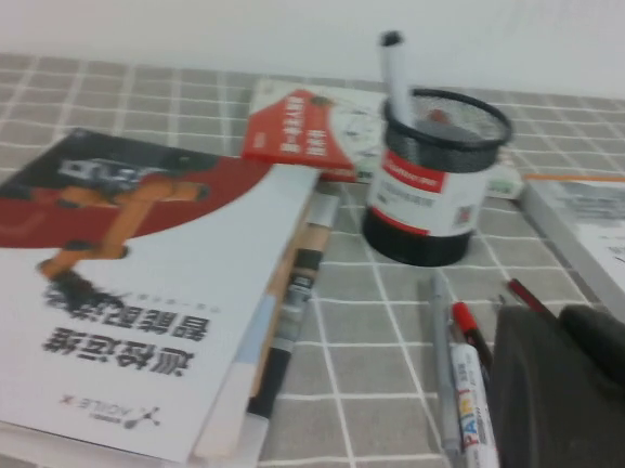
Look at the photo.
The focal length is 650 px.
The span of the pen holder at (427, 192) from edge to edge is 7.2 cm.
